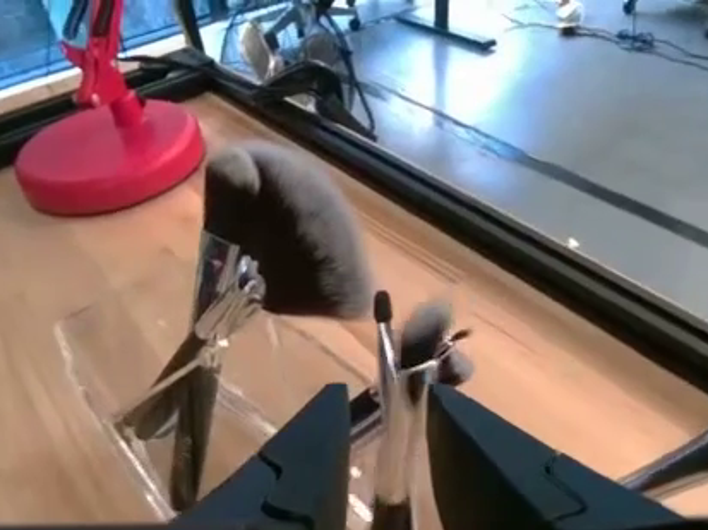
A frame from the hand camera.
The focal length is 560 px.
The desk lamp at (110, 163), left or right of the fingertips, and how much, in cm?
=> 18.2 cm left
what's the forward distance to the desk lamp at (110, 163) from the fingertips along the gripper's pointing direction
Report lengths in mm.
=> around 326 mm
